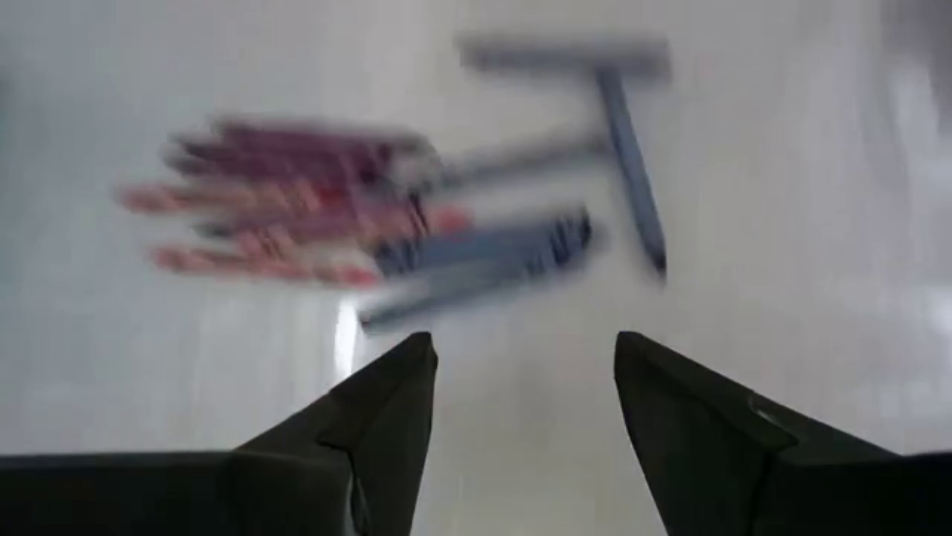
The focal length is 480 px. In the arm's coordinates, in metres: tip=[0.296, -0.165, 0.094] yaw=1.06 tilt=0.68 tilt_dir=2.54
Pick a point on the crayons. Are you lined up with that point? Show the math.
Crayons: pixel (388, 224)
Going straight down, the gripper lands at: (493, 390)
Error right in the image ≈ -0.042 m
Error up in the image ≈ 0.064 m
Image right, in the arm's axes = (cos(yaw), sin(yaw)) = (cos(1.06), sin(1.06)) = (0.489, 0.872)
Image up, in the arm's axes = (-sin(yaw), cos(yaw)) = (-0.872, 0.489)
Move = error right × image right + error up × image up = -0.042 × (0.489, 0.872) + 0.064 × (-0.872, 0.489) = (-0.076, -0.005) m
Target = tip + move = (0.296, -0.165) + (-0.076, -0.005) = (0.220, -0.170) m
Distance to move = √((-0.076)² + (-0.005)²) = 0.076 m
Lined up (within 0.02 m)? 0.076 ≥ 0.02, so no
